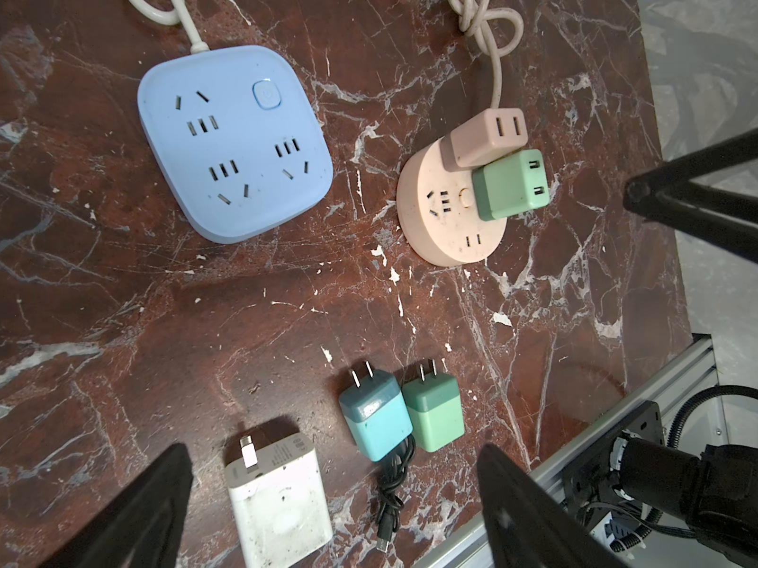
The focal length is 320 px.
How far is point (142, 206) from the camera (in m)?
0.19
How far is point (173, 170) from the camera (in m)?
0.17
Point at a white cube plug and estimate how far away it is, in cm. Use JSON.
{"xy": [279, 507], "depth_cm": 18.9}
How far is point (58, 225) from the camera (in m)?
0.18
